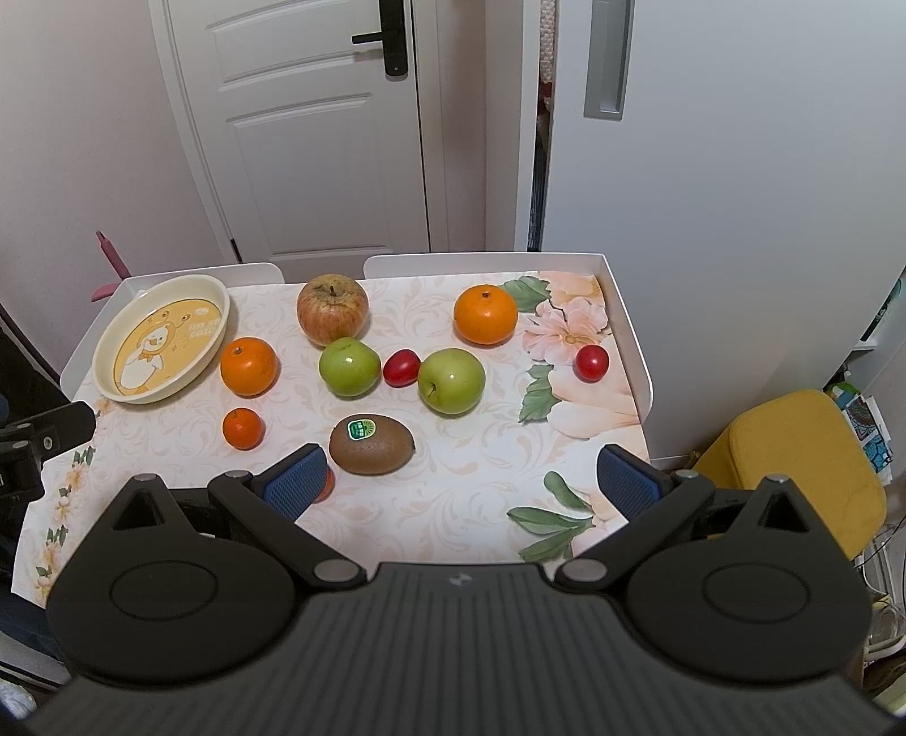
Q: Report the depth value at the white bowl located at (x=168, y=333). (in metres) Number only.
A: 0.433
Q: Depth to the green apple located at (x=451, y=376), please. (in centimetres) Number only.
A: 33.4
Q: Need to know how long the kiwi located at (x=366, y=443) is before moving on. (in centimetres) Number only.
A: 6.6
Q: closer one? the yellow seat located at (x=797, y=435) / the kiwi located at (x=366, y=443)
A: kiwi
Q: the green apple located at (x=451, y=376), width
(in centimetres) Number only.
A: 5.5
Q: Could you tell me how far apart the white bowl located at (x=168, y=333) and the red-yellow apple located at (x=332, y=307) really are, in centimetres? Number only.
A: 25.0
